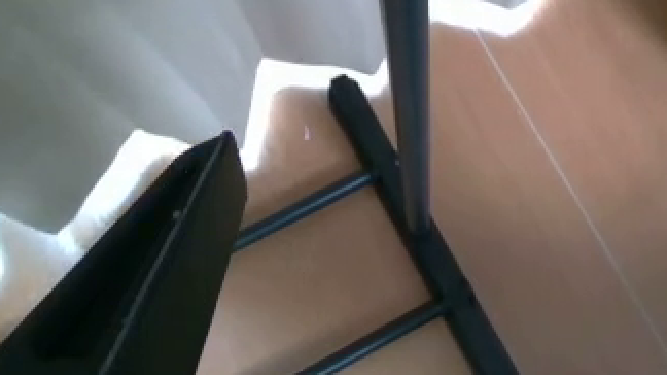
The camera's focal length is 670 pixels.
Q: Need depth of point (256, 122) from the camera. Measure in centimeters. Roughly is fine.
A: The depth is 83 cm.
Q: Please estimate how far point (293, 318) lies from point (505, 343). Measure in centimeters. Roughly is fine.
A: That's roughly 23 cm.
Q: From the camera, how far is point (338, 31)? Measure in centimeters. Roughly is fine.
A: It's 70 cm away.
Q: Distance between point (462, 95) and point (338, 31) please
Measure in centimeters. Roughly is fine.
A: I get 19 cm.
